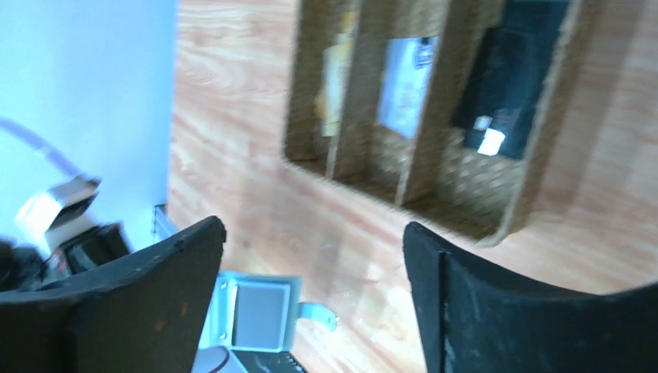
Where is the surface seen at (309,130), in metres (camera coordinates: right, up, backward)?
(-0.020, 0.066, -0.408)

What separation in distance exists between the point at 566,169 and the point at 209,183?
574mm

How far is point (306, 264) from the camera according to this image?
0.476m

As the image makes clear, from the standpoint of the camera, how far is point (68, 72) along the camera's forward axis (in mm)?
626

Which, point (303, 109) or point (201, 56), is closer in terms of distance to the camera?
point (303, 109)

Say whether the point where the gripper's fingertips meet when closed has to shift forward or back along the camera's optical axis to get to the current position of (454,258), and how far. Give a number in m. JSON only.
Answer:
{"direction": "back", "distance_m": 0.053}

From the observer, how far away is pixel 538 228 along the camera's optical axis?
270 mm

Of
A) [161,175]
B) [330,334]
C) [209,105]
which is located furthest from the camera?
[161,175]

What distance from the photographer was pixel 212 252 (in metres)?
0.136

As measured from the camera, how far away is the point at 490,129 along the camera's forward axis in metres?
0.283

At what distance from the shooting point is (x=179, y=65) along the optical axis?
68.6 cm

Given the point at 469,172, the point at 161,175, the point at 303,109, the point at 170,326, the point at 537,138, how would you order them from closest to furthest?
the point at 170,326 → the point at 537,138 → the point at 469,172 → the point at 303,109 → the point at 161,175

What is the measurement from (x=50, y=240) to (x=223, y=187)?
1.036ft

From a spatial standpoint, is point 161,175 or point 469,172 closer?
point 469,172

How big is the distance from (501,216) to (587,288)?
0.079 m

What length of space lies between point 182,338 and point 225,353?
65.2 cm

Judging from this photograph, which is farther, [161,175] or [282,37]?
[161,175]

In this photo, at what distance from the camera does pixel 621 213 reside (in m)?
0.234

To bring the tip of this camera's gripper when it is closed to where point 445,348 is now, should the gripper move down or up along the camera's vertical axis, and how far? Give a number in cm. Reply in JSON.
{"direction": "down", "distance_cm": 3.0}

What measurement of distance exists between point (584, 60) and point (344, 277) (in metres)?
0.326

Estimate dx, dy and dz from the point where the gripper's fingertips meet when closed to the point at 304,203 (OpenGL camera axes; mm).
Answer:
(-23, -9, -315)

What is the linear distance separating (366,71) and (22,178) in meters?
0.714

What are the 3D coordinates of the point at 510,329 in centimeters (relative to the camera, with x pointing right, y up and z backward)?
(3.5, -2.8, -6.3)

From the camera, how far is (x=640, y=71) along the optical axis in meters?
0.220

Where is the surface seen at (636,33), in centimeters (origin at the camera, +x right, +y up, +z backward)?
(20.6, 10.0, -21.9)

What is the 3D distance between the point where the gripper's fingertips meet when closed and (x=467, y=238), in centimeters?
15.1

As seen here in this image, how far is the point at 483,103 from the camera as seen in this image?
0.285 m
